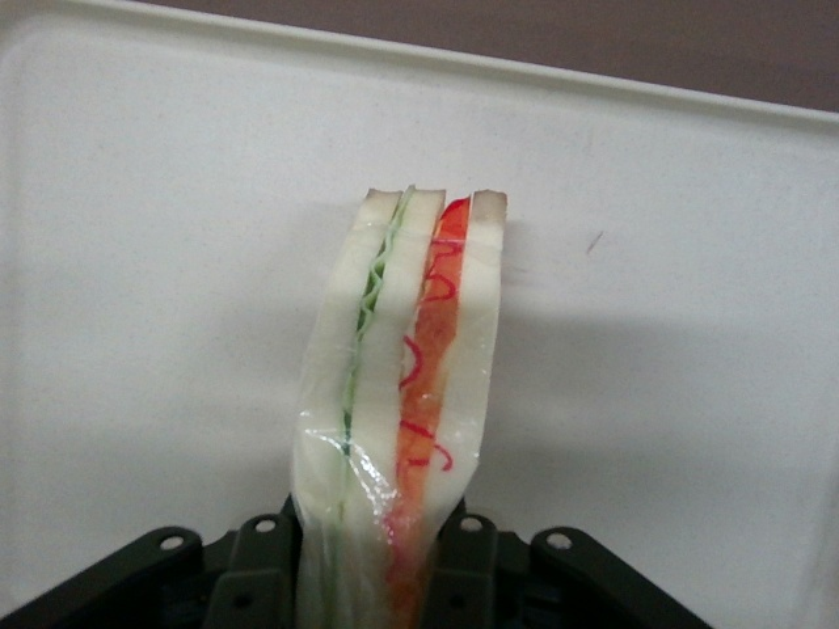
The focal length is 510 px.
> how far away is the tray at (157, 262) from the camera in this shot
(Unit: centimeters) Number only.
19.7
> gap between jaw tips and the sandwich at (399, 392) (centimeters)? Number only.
5.7
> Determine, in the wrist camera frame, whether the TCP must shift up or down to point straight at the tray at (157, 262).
up
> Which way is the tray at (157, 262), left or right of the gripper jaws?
left
